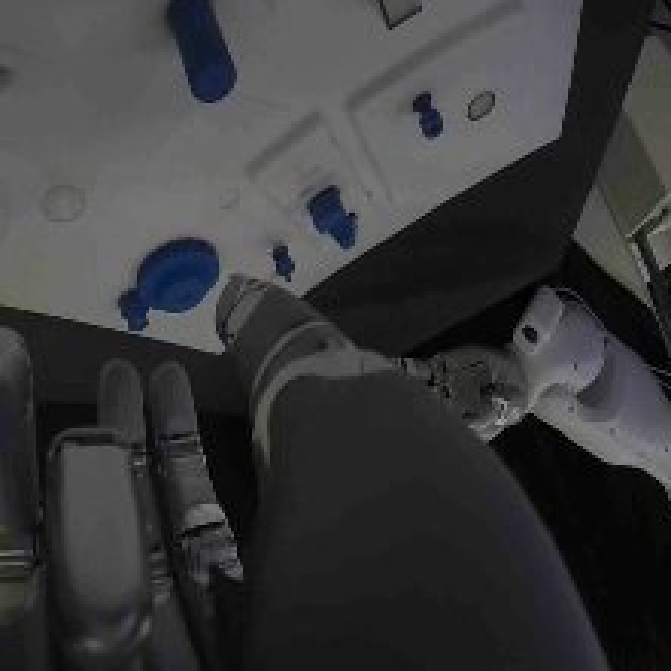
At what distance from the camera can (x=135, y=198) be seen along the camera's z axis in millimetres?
213

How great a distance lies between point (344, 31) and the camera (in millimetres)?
190

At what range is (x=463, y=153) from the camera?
1.002 feet

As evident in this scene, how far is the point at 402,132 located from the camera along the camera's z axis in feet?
0.85

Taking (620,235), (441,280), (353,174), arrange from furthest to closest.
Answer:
(620,235)
(441,280)
(353,174)

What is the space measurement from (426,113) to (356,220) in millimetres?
100

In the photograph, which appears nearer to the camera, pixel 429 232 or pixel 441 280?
pixel 429 232

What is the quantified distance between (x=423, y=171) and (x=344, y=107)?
0.323 ft

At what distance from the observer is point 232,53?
0.537 feet

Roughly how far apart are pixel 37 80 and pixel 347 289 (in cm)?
34.3

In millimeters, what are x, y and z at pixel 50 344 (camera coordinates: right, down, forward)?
(-227, -4, 278)

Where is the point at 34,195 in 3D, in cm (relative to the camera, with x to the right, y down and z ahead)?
(-14.9, -6.6, 17.2)

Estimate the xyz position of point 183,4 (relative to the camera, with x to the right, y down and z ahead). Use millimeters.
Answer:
(-51, -100, 130)

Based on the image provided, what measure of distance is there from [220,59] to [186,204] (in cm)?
12.7

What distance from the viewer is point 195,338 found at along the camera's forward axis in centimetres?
38.8

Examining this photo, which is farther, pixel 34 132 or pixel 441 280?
pixel 441 280

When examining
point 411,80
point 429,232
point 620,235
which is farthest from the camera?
point 620,235

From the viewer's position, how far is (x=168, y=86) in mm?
159

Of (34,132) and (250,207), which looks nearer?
(34,132)

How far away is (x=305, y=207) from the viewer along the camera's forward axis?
28.6cm

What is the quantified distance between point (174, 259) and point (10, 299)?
0.372ft

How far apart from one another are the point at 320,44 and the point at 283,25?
23 mm

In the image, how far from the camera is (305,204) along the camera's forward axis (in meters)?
0.28
